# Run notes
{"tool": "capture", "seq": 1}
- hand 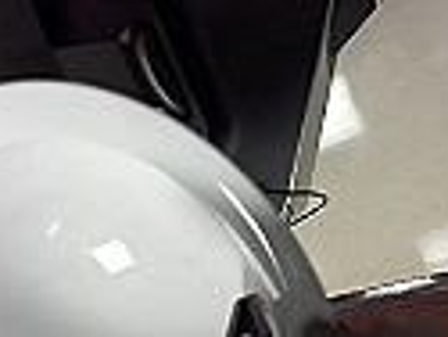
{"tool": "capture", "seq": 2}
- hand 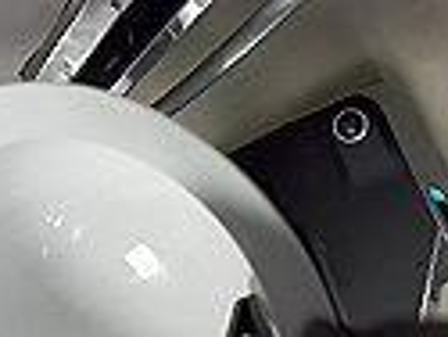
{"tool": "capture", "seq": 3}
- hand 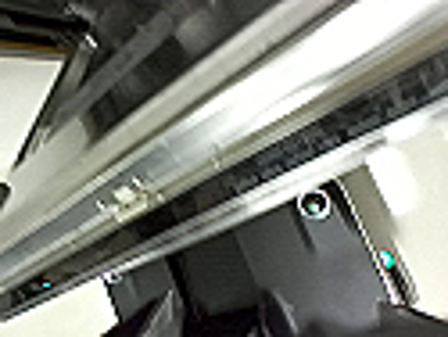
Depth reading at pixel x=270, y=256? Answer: It's about 0.602 m away.
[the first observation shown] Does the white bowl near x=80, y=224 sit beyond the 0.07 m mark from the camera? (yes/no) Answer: yes
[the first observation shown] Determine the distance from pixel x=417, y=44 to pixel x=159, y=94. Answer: I'd say 0.516 m.
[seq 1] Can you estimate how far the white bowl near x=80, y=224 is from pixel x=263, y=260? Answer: About 0.085 m, straight-line.
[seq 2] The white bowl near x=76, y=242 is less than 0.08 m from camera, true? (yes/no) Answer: no
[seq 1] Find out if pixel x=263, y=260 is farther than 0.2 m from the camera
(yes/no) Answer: no
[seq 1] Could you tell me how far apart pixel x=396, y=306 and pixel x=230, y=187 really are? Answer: Straight line: 0.832 m.
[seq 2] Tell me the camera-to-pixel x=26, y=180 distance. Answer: Roughly 0.158 m.
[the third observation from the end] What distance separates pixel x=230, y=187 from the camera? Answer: Approximately 0.110 m.
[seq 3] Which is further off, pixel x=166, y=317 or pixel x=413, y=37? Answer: My answer is pixel x=413, y=37.
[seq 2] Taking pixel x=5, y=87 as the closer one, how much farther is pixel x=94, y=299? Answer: Just about 0.036 m.
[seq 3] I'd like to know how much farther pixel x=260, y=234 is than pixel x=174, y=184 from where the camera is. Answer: 0.363 m, approximately.
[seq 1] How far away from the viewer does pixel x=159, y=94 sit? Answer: It's roughly 0.350 m from the lens.
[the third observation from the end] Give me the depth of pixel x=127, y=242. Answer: Depth: 0.142 m.
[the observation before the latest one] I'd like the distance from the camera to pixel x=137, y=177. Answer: 0.146 m from the camera.
